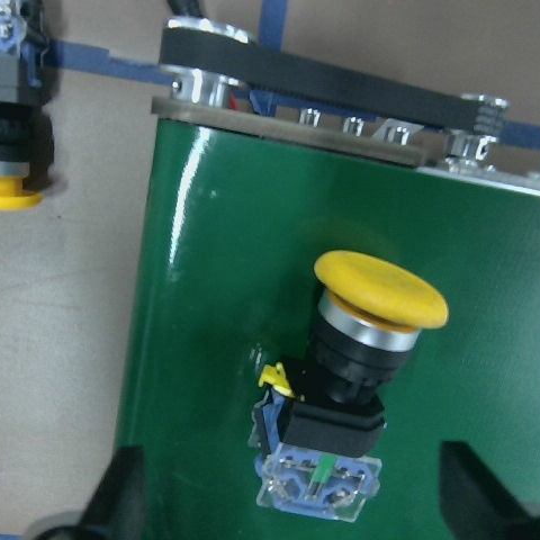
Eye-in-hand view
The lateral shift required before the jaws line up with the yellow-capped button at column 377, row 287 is 2.4 centimeters to the right.
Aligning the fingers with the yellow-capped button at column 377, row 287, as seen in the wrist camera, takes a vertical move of 5.4 centimeters up.
